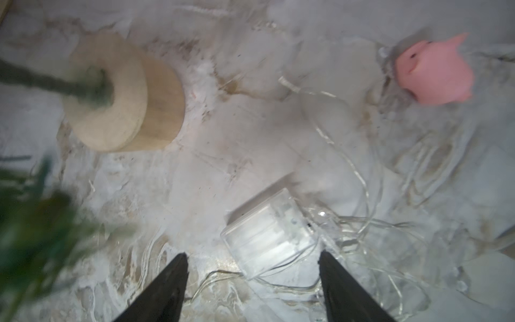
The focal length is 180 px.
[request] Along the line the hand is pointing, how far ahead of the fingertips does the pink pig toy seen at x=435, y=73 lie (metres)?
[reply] That'd be 0.070 metres.
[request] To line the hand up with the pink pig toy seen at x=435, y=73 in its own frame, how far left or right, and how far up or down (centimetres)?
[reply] The gripper should go 12.1 centimetres right and 8.3 centimetres up.
